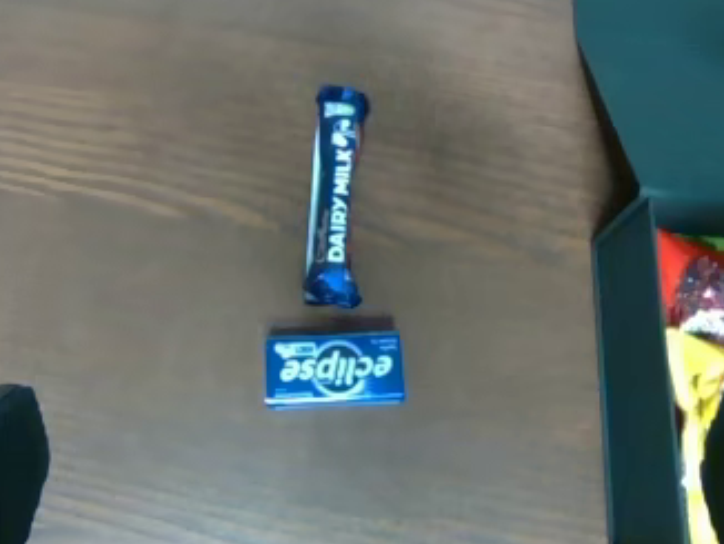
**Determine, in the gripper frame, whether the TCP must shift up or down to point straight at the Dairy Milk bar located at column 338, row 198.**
In the gripper frame, pointing straight at the Dairy Milk bar located at column 338, row 198 requires the gripper to move down.

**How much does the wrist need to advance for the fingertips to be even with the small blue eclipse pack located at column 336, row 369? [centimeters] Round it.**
24 centimeters or so.

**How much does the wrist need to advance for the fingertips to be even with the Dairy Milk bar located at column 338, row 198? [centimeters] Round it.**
31 centimeters or so.

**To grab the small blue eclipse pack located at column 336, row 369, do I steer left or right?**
The small blue eclipse pack located at column 336, row 369? left.

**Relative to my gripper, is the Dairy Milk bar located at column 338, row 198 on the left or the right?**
Hmm, left.

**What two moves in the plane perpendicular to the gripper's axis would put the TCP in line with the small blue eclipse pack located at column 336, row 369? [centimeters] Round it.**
Move 2 centimeters to the left and 20 centimeters down.

